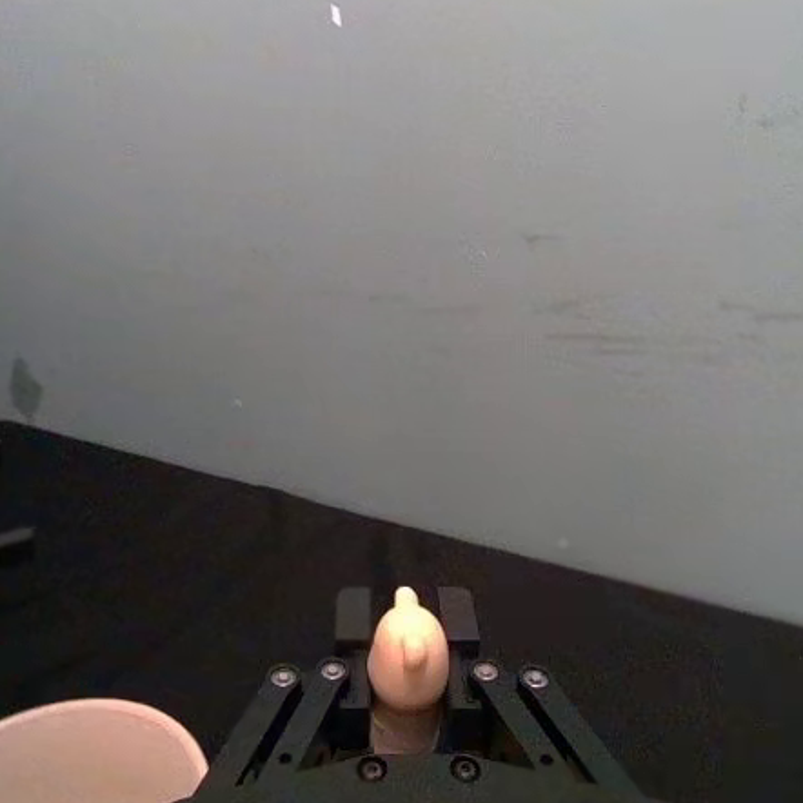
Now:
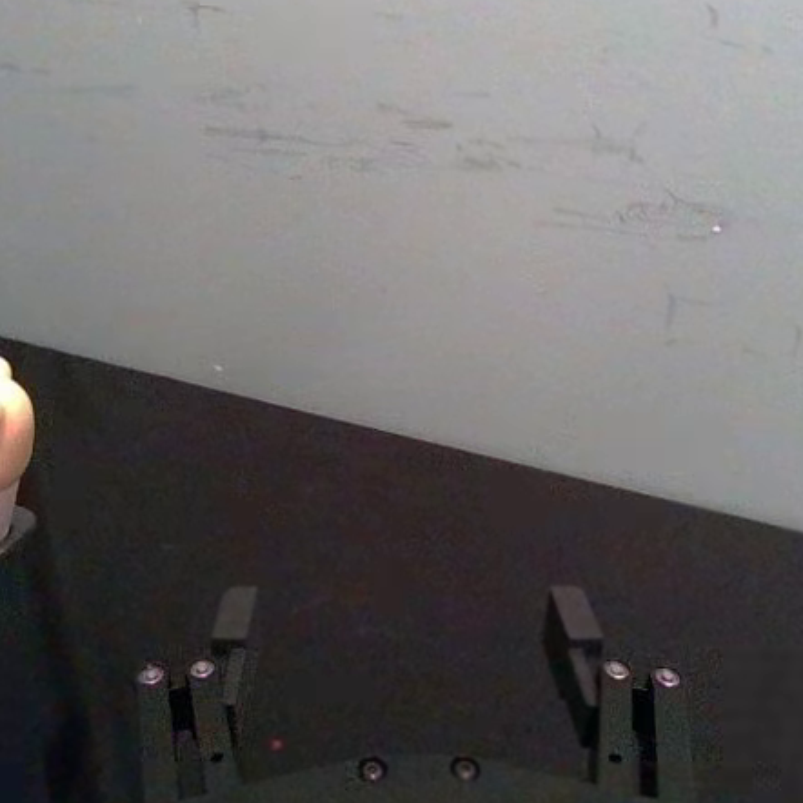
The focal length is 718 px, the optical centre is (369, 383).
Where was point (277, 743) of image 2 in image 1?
out of view
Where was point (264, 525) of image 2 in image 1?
[645, 724]
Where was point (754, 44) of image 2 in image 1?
out of view
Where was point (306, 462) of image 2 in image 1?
[673, 651]
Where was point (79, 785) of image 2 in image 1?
out of view
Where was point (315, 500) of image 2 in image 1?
[692, 697]
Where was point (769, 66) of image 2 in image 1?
out of view
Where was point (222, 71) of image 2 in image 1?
[561, 287]
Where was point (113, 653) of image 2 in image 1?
out of view
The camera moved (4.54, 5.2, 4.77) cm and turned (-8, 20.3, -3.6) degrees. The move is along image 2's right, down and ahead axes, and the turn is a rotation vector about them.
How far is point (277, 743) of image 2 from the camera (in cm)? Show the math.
Same point in image 1: out of view, so can't triangulate
Depth ≈ 26.5 cm
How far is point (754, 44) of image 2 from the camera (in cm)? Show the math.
Same point in image 1: out of view, so can't triangulate
Depth ≈ 31.2 cm
